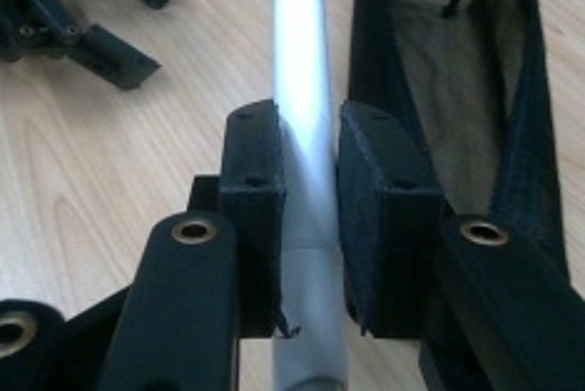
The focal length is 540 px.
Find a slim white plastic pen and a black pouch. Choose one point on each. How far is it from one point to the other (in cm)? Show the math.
Slim white plastic pen: pixel (309, 354), depth ≈ 8.4 cm
Black pouch: pixel (446, 143), depth ≈ 26.1 cm
Gap in the image plane ≈ 8.9 cm
Depth gap = 26.1 − 8.4 = 17.7 cm
Total distance = √(gap in the image plane² + depth gap²) = √(8.9² + 17.7²) = 19.8 cm
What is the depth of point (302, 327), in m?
0.09
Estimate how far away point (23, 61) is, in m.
0.30
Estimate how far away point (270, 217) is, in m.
0.07
